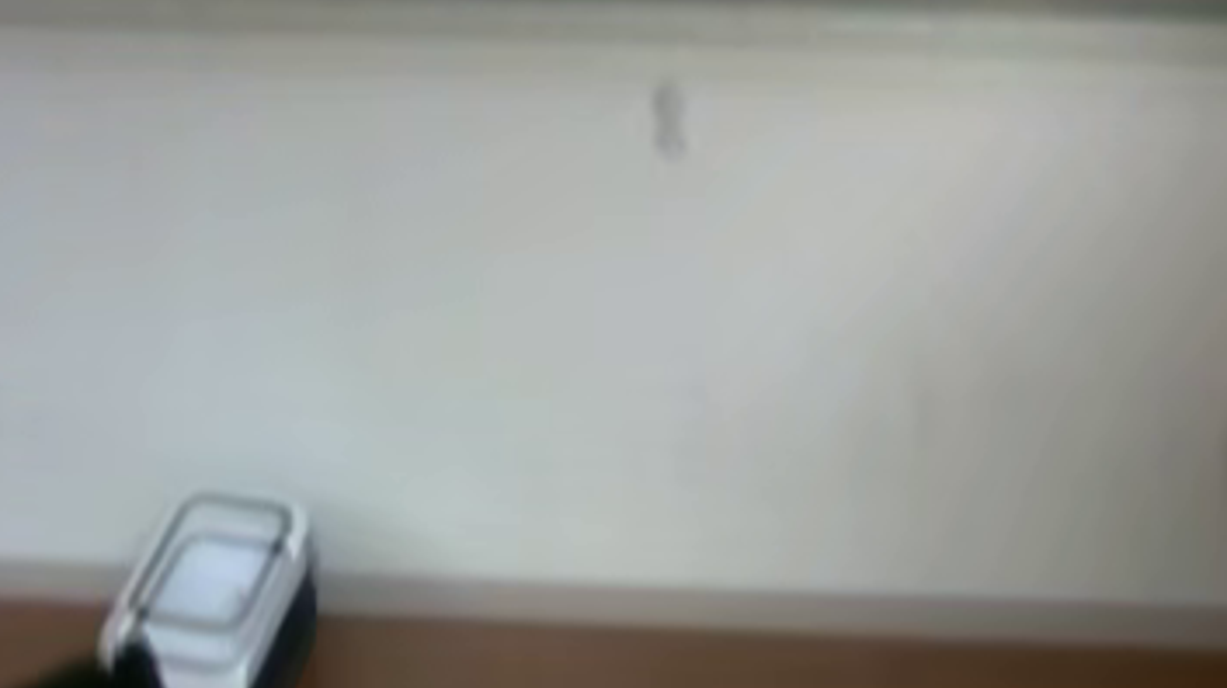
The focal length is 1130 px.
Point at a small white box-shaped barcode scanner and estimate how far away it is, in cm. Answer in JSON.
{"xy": [224, 599], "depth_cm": 63.4}
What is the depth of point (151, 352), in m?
0.657
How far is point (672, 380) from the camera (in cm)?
65.9
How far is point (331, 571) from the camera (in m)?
0.733
